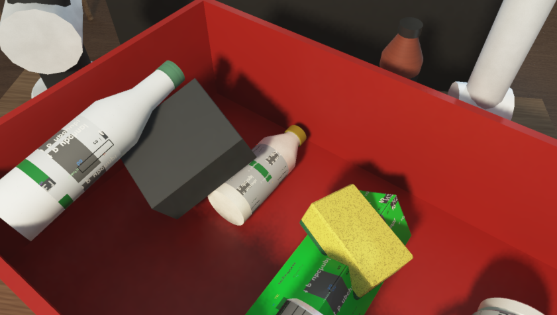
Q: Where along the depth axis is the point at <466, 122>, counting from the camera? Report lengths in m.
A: 0.450
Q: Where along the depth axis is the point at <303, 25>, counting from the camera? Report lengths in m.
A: 1.018
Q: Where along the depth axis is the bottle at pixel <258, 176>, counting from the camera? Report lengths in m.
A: 0.524
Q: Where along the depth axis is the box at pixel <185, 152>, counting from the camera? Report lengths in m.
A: 0.458
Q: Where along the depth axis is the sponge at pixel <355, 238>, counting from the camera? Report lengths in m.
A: 0.414
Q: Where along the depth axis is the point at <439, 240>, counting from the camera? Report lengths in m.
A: 0.527
